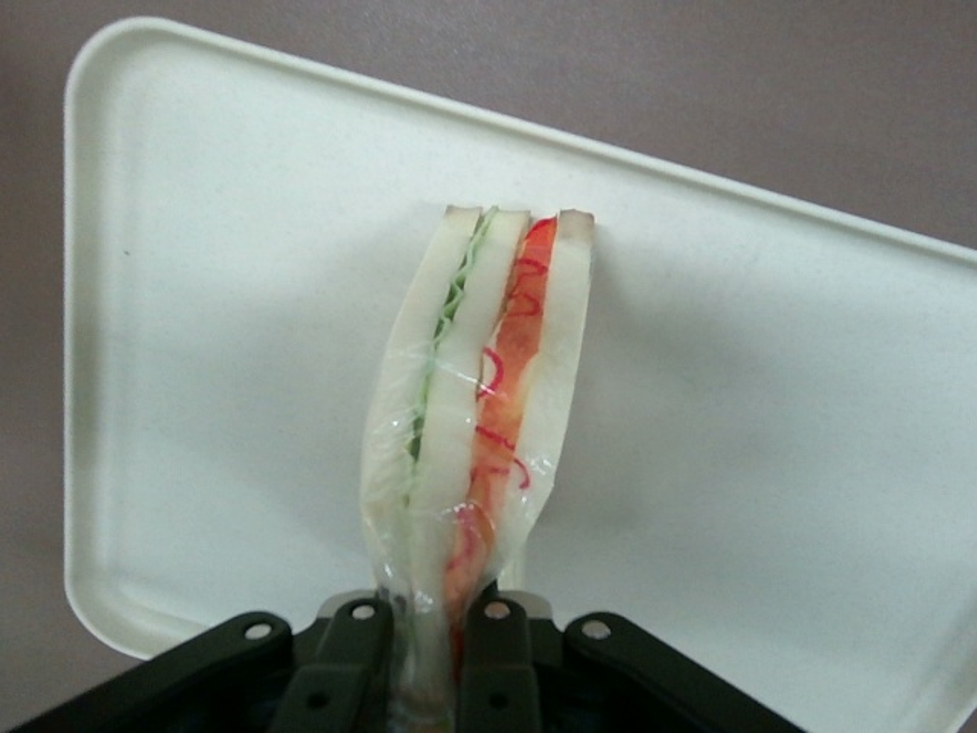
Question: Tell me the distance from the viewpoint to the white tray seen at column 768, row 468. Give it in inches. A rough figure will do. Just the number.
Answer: 9

